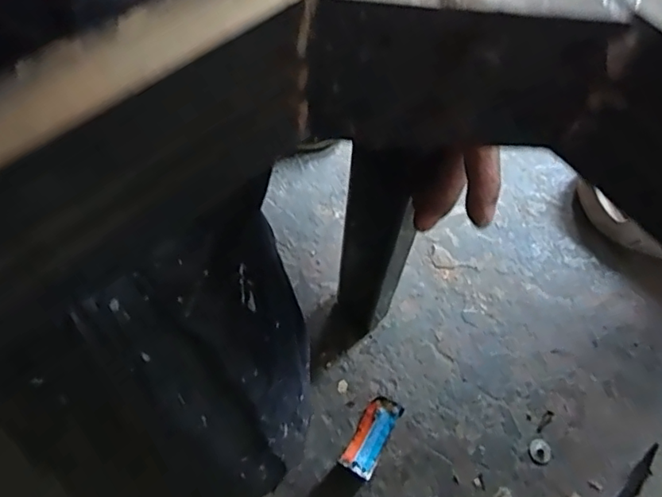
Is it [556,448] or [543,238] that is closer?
[556,448]

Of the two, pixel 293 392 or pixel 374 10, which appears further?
pixel 293 392

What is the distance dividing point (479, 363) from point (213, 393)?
33.7cm

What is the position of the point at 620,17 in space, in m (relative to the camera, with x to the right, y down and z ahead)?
(0.088, -0.070, 0.165)

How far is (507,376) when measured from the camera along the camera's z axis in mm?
546

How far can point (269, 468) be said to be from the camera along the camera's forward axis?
0.308 meters

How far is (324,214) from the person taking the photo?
2.041 ft

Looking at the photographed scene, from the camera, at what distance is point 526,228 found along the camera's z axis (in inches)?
24.97

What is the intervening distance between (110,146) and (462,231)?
515mm

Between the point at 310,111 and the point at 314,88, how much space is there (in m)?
0.012

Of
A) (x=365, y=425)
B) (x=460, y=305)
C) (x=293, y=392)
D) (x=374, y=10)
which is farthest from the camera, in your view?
(x=460, y=305)

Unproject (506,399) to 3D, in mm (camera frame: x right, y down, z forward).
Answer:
(170, 146, 535)

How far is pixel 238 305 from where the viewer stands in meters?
0.315

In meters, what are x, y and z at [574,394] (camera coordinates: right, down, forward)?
(0.239, 0.143, 0.541)

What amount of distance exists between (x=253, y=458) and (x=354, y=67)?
0.215 m

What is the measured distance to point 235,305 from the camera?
314mm

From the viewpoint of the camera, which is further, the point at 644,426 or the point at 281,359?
the point at 644,426

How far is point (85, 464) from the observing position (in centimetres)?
29.3

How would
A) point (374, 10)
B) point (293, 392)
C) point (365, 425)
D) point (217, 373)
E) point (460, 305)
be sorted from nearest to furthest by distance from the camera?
1. point (374, 10)
2. point (217, 373)
3. point (293, 392)
4. point (365, 425)
5. point (460, 305)

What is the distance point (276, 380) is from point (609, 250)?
0.472 metres

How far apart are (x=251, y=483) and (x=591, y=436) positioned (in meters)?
0.365

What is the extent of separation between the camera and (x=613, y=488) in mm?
500

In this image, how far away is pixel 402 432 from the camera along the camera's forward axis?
511 millimetres
